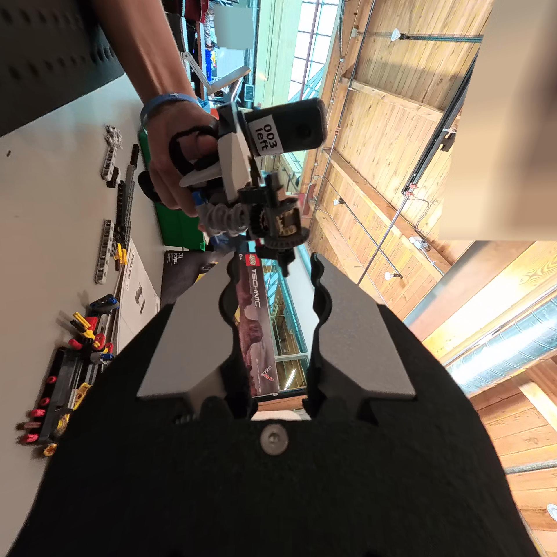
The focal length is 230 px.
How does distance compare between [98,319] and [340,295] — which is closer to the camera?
[340,295]

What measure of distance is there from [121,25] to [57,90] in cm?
9.9

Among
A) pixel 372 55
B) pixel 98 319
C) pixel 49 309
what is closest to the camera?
pixel 49 309

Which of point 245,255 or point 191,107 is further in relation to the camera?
point 245,255

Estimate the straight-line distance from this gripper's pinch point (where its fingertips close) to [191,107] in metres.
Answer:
0.187

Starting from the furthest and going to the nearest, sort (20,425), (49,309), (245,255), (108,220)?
(245,255)
(108,220)
(49,309)
(20,425)

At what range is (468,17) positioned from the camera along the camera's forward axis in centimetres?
246.9

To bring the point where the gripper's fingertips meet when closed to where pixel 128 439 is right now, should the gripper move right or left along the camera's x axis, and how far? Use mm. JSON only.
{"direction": "left", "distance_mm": 33}

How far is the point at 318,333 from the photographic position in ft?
0.262

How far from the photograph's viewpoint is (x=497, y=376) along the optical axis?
1.666 m

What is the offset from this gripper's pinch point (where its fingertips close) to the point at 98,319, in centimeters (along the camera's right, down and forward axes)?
(-20.0, 6.1, 10.8)

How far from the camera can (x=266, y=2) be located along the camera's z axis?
460.1 centimetres

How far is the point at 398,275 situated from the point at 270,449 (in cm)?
382.1

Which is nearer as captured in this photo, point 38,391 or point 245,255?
point 38,391

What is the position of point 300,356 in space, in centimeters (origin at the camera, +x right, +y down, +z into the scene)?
(41.1, 145.3, 432.7)

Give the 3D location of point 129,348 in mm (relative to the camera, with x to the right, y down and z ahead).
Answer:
(-48, 22, 75)

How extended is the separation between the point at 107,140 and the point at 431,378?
422 millimetres

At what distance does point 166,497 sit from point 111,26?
35.5cm

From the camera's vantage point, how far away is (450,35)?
105.46 inches

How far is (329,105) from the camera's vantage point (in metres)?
4.671

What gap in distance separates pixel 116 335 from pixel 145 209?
286mm

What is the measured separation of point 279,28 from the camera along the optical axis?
4.931 metres

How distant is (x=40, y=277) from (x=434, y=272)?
3142 mm

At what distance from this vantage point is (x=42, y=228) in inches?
7.54

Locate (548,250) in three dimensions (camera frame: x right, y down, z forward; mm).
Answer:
(1734, -182, 1502)

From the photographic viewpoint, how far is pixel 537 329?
1.396 metres

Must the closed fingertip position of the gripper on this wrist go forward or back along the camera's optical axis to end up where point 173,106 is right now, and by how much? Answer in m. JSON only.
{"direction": "forward", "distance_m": 0.082}
